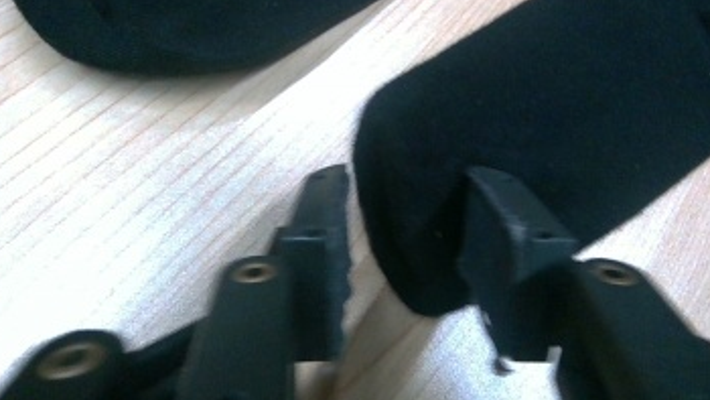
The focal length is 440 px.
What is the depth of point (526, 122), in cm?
11.8
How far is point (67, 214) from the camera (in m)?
0.103
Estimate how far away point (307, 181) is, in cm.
9.2
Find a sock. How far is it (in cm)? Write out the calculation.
Position in the image: (595, 92)
Endpoints: (522, 4), (648, 202)
Apparent size = sqrt((648 - 522)**2 + (202 - 4)**2) = 235 px
Actual size ~ 7.6 cm
Depth = focal length * actual size / apparent size = 440 * 7.6 / 235 = 14.2 cm
